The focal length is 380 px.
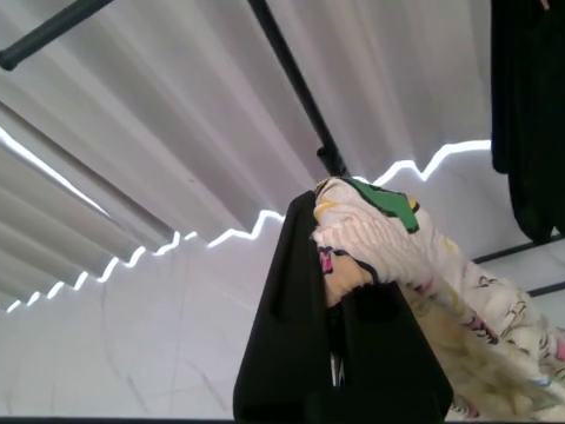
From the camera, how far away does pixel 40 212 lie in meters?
1.665

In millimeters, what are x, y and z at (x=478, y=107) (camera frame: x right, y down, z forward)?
(672, -358, 1300)

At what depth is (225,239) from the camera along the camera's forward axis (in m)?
1.685

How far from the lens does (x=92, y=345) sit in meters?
1.709

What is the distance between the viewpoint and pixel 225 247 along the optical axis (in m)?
1.660

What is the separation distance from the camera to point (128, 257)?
6.237ft

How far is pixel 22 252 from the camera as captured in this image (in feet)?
6.128

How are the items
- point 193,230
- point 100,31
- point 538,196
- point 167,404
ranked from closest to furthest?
1. point 538,196
2. point 100,31
3. point 167,404
4. point 193,230

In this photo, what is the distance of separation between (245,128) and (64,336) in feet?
4.392

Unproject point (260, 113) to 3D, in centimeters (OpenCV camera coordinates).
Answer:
(-8.1, -36.3, 141.2)

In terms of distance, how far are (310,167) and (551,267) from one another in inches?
36.17

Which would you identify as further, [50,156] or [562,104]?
[50,156]

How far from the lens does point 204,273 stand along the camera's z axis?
1.634 metres

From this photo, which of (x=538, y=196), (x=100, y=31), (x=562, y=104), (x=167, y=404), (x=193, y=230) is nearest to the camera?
(x=562, y=104)

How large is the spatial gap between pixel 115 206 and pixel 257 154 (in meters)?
0.650

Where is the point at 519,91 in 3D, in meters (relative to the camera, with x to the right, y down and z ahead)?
(0.388, -0.198, 0.618)

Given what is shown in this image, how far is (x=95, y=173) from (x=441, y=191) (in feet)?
4.375

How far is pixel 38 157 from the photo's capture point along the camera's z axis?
1406mm

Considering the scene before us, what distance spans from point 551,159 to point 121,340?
1657 millimetres

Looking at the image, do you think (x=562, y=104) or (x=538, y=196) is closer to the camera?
(x=562, y=104)

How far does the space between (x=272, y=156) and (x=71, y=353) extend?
1.293m

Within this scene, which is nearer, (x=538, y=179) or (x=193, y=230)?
(x=538, y=179)

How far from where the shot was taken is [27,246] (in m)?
1.839
